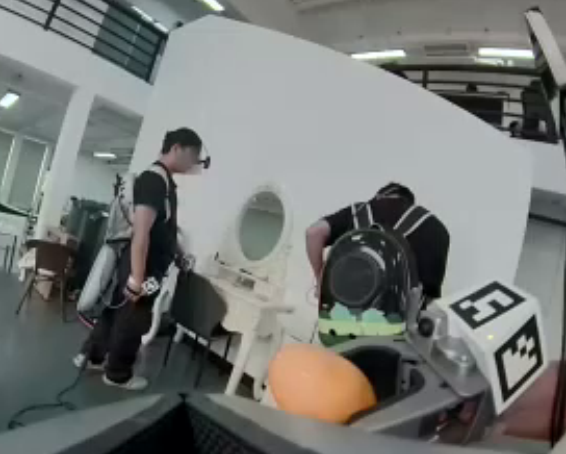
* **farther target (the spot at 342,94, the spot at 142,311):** The spot at 342,94
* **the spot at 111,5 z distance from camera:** 10.2 ft
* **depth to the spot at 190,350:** 9.0 ft
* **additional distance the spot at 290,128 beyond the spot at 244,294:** 1.1 ft
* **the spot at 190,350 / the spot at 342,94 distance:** 8.4 ft
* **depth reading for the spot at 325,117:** 7.9 ft
